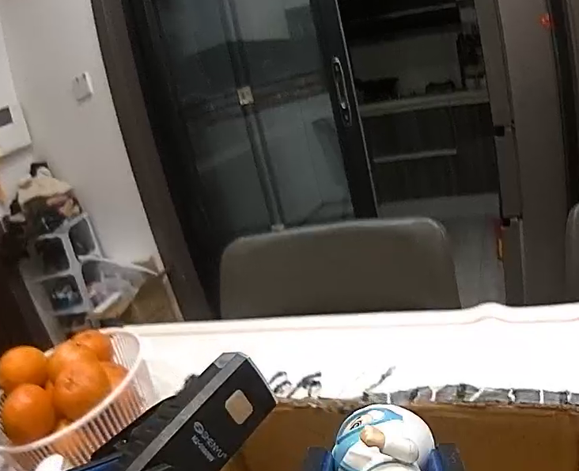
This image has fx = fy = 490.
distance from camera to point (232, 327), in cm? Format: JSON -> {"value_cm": 73.7}
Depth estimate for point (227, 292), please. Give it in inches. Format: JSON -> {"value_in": 30.4}
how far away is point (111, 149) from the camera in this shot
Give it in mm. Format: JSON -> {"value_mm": 1762}
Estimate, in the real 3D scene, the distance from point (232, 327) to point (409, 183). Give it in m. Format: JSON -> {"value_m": 2.804}
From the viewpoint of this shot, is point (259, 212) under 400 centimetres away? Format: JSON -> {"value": true}
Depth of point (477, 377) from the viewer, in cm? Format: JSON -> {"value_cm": 46.8}
